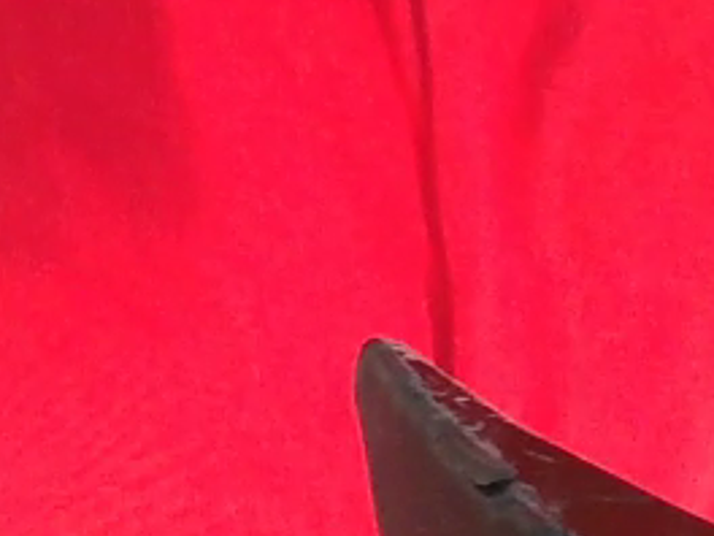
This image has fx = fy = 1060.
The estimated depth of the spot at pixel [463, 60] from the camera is 21.9 cm.
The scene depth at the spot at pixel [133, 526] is 23.6 cm.
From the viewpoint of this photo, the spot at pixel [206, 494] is 23.8 cm away.
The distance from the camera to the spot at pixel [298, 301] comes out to 22.7 cm.
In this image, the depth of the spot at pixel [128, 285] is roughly 21.3 cm.
